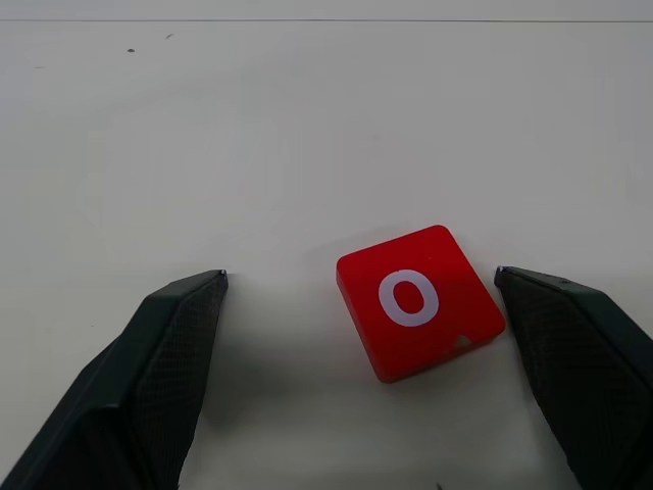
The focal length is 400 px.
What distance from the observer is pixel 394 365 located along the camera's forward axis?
85 millimetres

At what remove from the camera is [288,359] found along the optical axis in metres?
0.098

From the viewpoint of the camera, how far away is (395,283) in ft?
0.309

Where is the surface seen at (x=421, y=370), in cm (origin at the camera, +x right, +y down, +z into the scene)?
(2.3, 2.8, 9.1)

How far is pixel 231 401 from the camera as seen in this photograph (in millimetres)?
91

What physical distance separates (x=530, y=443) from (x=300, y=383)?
0.173ft

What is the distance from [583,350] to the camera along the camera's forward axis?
68mm

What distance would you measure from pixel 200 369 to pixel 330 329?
0.035 m

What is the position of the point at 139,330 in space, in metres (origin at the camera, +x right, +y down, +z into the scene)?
(-0.030, 0.014, 0.066)

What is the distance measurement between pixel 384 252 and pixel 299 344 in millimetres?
31

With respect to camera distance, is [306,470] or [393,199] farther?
[393,199]

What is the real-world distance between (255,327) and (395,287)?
3.6cm

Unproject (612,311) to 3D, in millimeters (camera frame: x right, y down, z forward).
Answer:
(50, 12, 68)

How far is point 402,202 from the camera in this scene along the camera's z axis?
0.386 ft

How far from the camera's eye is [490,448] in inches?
3.47

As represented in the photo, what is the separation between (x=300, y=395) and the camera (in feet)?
0.307

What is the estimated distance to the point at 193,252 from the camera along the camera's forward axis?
0.110 metres

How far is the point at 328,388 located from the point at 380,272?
3.0cm

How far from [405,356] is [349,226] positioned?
4.2cm

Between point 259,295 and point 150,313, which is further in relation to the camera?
point 259,295
